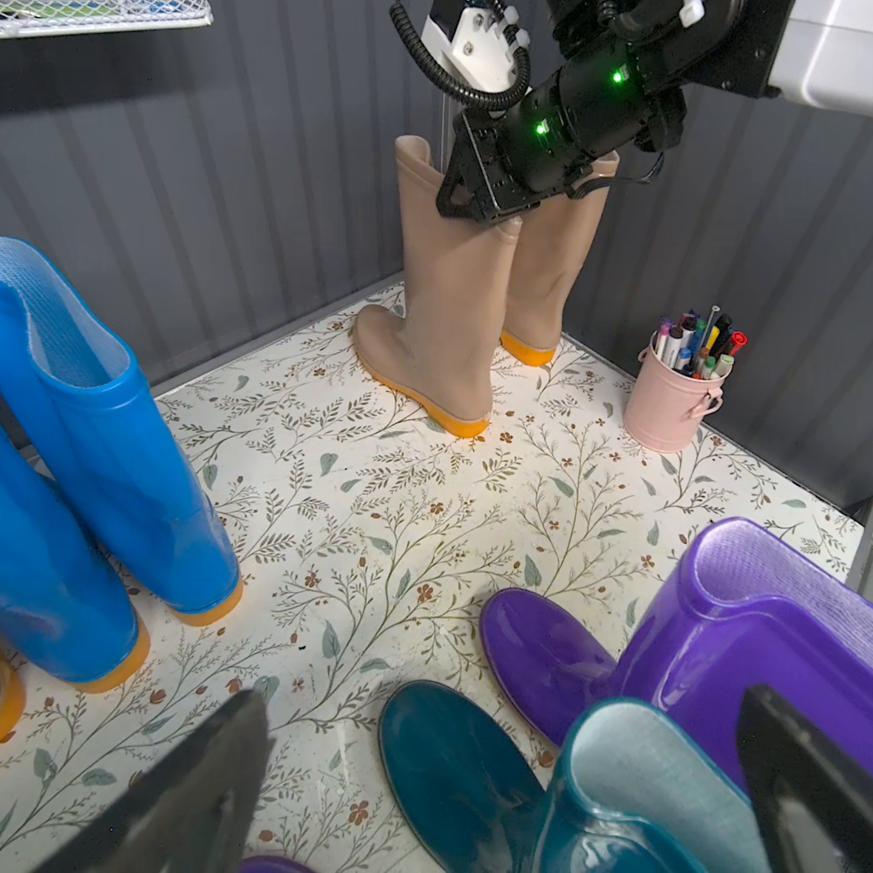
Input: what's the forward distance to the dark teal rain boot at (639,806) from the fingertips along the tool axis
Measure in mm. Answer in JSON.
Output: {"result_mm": 23}
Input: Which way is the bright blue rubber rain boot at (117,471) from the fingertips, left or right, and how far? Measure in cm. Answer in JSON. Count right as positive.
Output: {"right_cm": -21.6}
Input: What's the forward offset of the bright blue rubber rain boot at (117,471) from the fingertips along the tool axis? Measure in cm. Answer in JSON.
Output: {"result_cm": 17.8}
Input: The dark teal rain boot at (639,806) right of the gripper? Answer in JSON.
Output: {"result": true}
